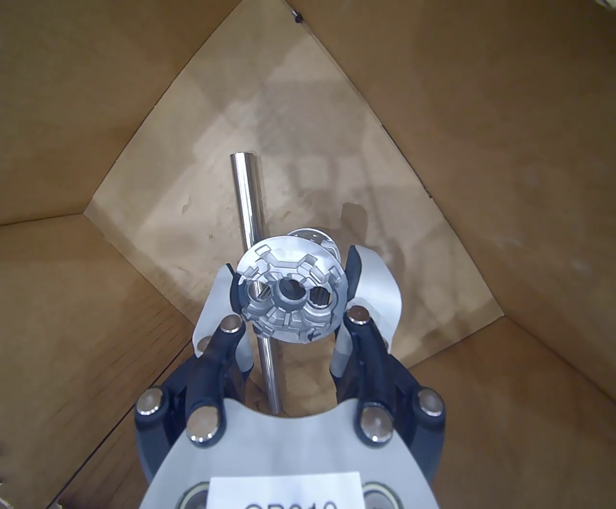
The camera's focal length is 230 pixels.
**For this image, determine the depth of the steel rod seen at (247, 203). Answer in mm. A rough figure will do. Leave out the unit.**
163

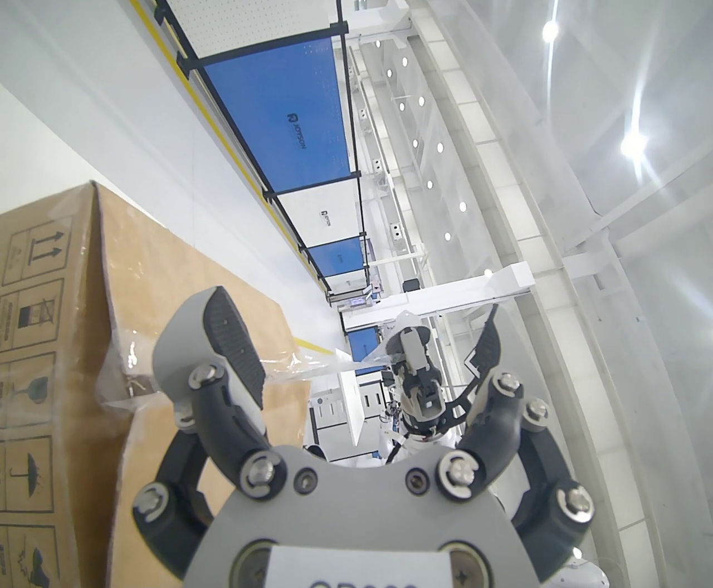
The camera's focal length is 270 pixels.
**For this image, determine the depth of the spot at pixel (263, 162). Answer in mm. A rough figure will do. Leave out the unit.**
2664

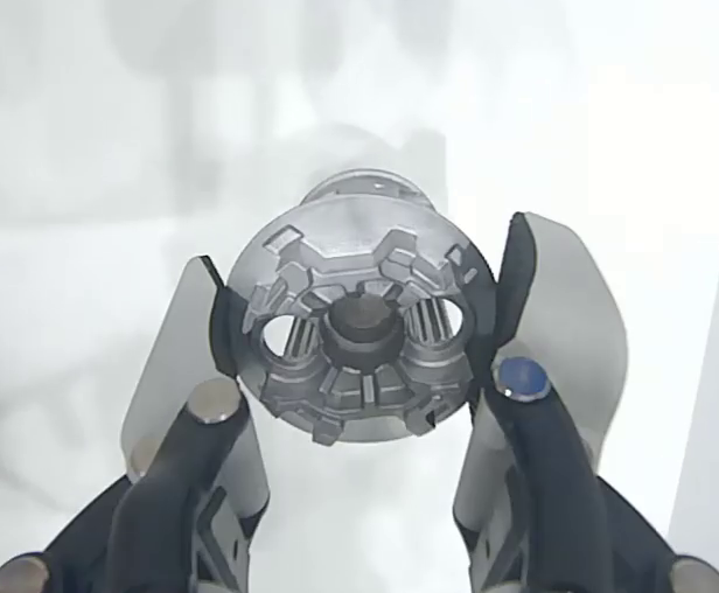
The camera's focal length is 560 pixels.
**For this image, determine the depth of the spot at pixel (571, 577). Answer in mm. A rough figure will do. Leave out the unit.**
69

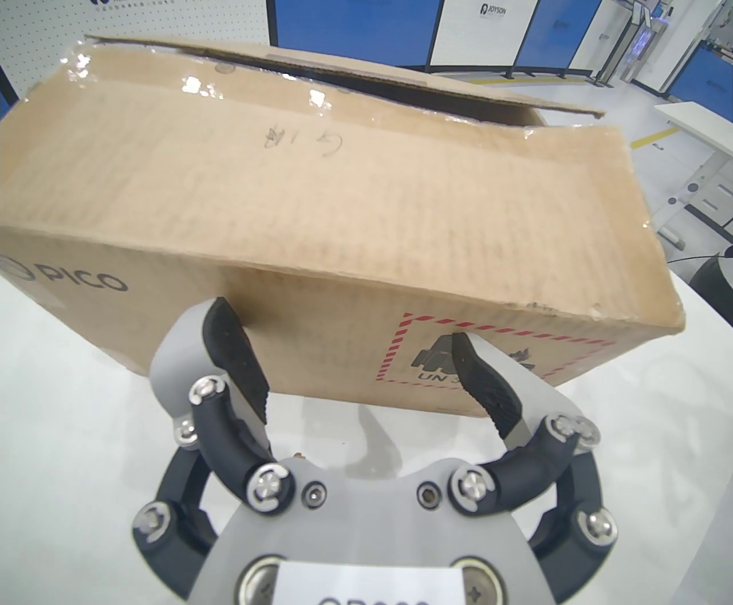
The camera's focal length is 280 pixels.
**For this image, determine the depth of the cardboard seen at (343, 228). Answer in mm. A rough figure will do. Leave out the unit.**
104

